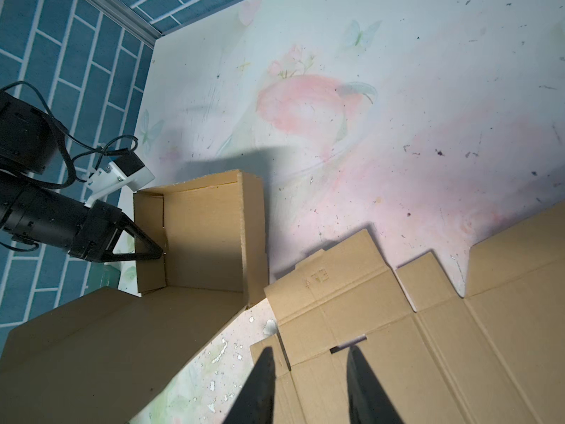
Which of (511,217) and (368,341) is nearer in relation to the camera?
(511,217)

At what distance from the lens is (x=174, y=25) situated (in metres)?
0.616

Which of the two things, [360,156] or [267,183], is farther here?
[267,183]

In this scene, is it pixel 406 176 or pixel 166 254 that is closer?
pixel 406 176

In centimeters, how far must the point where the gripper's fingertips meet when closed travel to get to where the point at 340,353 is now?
16.3

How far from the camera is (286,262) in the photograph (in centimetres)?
29.1

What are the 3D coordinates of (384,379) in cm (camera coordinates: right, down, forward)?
(9.3, 14.3, 20.3)

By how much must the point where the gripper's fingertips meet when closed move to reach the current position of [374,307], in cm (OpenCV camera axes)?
(8.0, 3.2, 12.6)

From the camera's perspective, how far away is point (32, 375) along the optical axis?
0.652 ft

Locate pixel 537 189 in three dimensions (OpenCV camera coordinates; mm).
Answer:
(198, -17, 165)

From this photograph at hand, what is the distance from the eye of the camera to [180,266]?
1.262ft

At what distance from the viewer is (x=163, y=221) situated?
40.1 centimetres

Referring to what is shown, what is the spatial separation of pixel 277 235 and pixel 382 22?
263 mm

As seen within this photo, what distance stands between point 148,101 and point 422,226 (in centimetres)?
62.5

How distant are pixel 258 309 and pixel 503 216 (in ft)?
0.886

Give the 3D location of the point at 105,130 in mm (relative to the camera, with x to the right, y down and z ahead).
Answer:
(-411, -178, 618)

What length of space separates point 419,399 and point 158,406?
400 mm

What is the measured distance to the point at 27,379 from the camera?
0.195 m

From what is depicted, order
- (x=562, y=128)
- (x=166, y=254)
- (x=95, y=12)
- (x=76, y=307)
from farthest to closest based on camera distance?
(x=95, y=12) > (x=166, y=254) > (x=76, y=307) > (x=562, y=128)

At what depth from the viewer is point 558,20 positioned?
17.6cm

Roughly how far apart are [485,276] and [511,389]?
0.077m

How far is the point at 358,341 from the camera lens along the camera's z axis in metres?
0.222

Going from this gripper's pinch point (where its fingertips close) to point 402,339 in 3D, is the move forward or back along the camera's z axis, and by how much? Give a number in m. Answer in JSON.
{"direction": "forward", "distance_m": 0.108}

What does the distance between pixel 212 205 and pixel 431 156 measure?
282mm

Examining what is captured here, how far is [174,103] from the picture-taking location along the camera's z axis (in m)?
0.517

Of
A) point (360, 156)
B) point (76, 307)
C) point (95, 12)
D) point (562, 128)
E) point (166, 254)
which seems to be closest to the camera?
point (562, 128)

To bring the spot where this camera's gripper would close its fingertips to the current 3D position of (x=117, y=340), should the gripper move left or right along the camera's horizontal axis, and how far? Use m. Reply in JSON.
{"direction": "left", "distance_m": 0.160}
